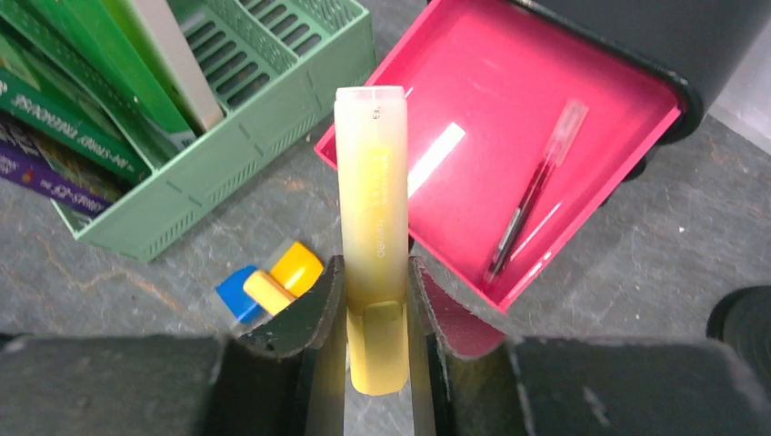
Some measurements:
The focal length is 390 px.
What's the distance to the yellow highlighter from the camera position? Write numbers in words. -> One hundred twenty-three millimetres
How broad is the yellow highlighter? Write numbers in words. -> Twenty-two millimetres
What's the camera depth reading for the pink drawer? Write numbers in words. -> Two hundred eighty-one millimetres
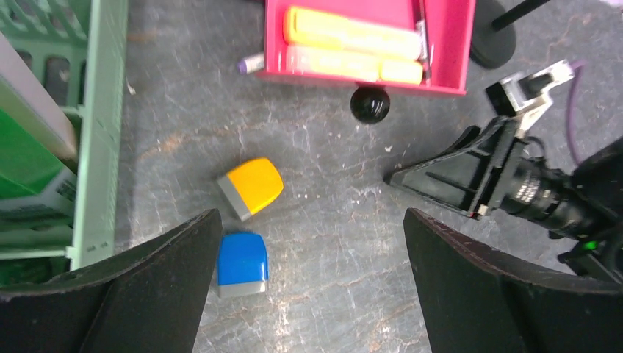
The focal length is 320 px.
What's the distance to the blue block located at (242, 263) from the camera position? Write numbers in words. -> Two hundred seventy millimetres
How broad is the orange block located at (253, 186)? Write numbers in words. -> Fifty-two millimetres
What's the camera depth reading for the orange block located at (253, 186)? Write numbers in words. -> Two hundred eighty-three millimetres
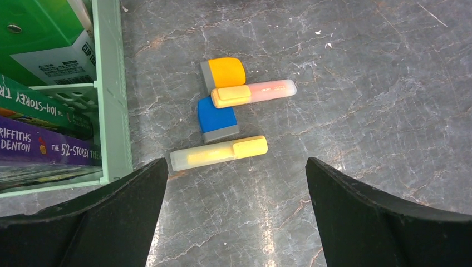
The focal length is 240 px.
What's the distance to the small blue block located at (216, 114) from the camera position? Write numbers in words. -> Two hundred eighty-four millimetres
How broad is the pink marker located at (261, 92)? Write numbers in words. -> Twenty-two millimetres
What's the camera depth reading for the mint-green tray? Write numbers in words. -> Two hundred twenty-seven millimetres
